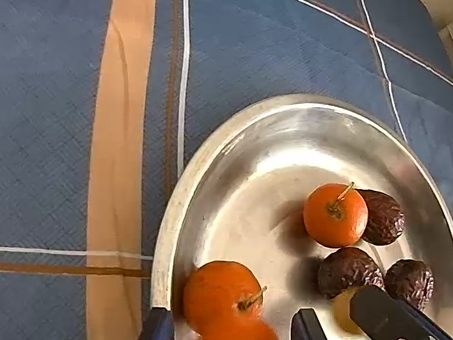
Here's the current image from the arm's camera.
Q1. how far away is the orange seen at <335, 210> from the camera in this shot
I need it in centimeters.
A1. 19.1

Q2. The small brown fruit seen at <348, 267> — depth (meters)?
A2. 0.190

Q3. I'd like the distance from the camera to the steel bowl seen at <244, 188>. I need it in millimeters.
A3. 197

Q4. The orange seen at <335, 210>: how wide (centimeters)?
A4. 3.6

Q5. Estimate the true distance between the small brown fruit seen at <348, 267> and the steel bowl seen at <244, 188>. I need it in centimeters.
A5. 7.0

